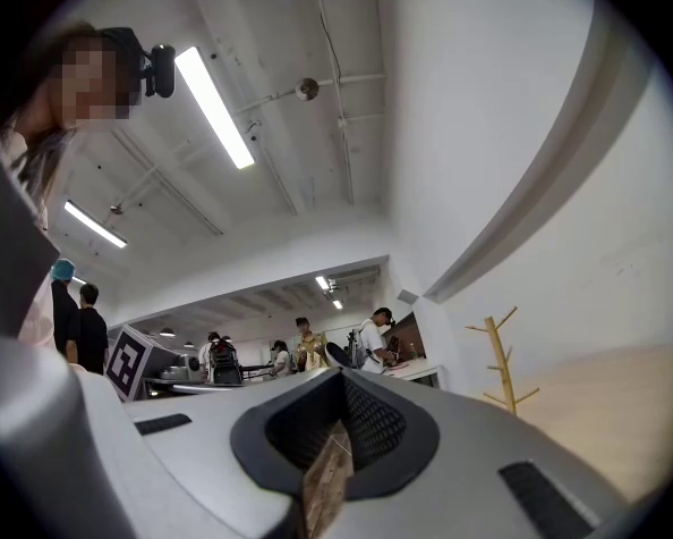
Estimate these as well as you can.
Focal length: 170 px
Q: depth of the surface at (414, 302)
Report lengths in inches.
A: 79.1 inches
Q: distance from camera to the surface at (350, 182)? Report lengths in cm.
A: 222.6 centimetres
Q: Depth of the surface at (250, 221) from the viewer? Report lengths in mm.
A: 2897 millimetres
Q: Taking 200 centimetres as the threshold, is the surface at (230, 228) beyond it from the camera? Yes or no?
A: yes
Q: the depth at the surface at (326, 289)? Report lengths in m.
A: 4.795 metres
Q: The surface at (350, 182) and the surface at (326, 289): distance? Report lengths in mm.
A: 3161 millimetres
